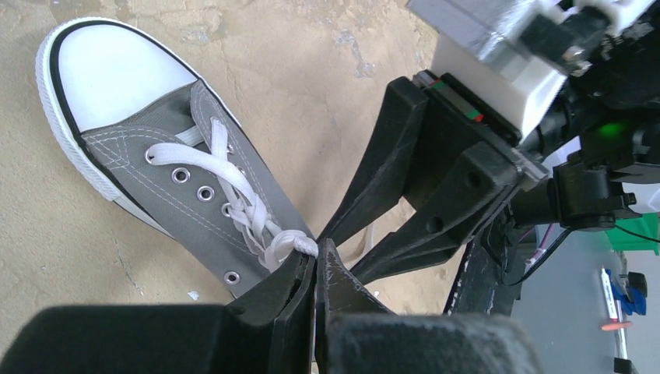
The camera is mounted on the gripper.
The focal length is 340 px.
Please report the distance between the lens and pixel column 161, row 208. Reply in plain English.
17.4 centimeters or so.
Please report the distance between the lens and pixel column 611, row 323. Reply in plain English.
68.1 centimeters or so.
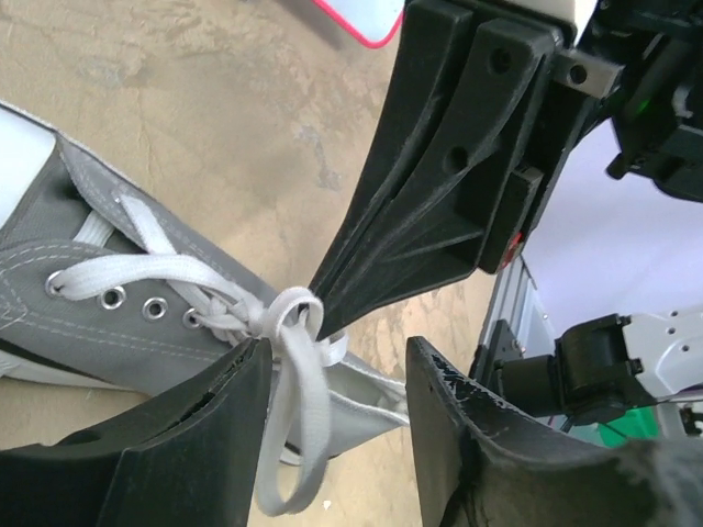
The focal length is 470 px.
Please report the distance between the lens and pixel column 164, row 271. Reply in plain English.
16.0 centimeters or so.
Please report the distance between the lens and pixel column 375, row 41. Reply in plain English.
43.0 centimeters or so.
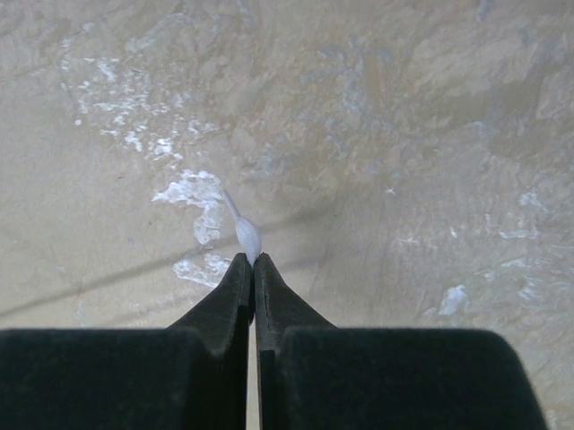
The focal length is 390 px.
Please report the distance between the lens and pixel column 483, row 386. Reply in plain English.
3.2 centimeters or so.
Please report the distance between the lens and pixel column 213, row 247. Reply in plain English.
18.2 centimeters or so.
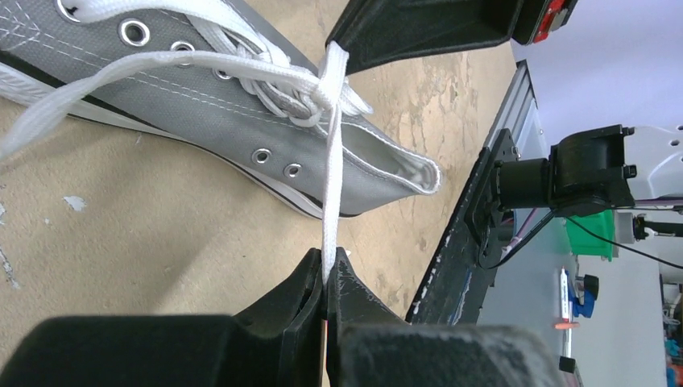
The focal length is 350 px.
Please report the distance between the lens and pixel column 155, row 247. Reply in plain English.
15.7 centimeters or so.
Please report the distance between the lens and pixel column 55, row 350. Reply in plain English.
3.1 centimeters or so.
